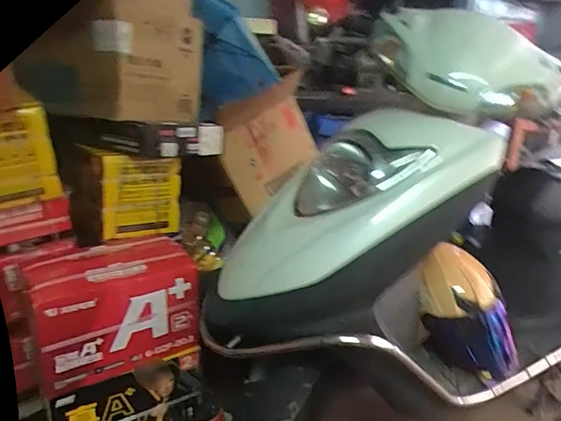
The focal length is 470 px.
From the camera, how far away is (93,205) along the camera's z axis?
1070mm

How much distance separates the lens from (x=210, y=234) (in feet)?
4.98

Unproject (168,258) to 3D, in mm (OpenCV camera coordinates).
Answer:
(-241, 103, 1005)

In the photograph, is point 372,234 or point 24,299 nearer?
point 372,234

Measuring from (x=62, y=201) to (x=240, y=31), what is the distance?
86.0 centimetres

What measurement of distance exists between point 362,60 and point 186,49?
111.5cm

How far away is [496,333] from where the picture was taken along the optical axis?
4.427ft

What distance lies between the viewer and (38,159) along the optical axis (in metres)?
0.96

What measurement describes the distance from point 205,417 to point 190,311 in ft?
1.07

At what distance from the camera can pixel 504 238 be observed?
4.583 feet

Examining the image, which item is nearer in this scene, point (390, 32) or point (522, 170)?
point (390, 32)

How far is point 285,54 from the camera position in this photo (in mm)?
2316

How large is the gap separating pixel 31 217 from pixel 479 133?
942 mm

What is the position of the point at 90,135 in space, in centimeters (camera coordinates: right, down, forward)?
(-44.2, -17.5, 108.2)

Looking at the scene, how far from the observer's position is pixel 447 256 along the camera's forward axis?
1.31m

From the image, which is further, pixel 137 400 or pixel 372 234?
pixel 137 400

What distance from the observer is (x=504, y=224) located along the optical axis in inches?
55.73

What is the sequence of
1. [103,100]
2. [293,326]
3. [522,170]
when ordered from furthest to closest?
[522,170] → [103,100] → [293,326]

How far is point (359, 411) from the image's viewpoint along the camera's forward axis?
4.460 feet

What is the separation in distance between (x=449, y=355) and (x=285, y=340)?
73.3 centimetres

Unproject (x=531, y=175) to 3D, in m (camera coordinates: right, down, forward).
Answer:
(0.689, -0.095, 1.277)

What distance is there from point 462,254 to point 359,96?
1251mm

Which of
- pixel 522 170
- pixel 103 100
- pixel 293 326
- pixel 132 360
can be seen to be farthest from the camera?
pixel 522 170
